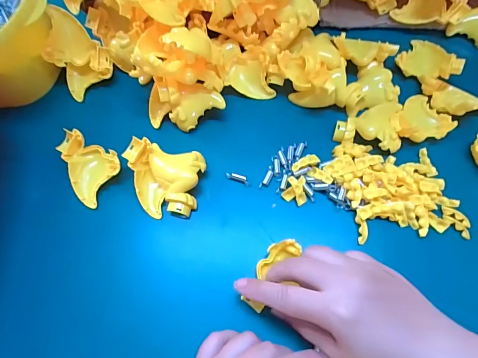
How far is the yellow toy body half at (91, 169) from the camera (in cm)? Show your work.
Opposite edges: (55, 147), (110, 179)
Real size ≈ 6.4 cm
Size in the image = √((110 − 55)² + (179 − 147)²) = 64 px
Focal length ≈ 340 px
Depth = focal length × real size ÷ size in the image = 340 × 6.4 ÷ 64 = 34.0 cm
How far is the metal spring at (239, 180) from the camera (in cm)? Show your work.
Opposite edges: (226, 173), (248, 183)
Real size ≈ 2.5 cm
Size in the image = √((248 − 226)² + (183 − 173)²) = 24 px
Depth = focal length × real size ÷ size in the image = 340 × 2.5 ÷ 24 = 35.4 cm
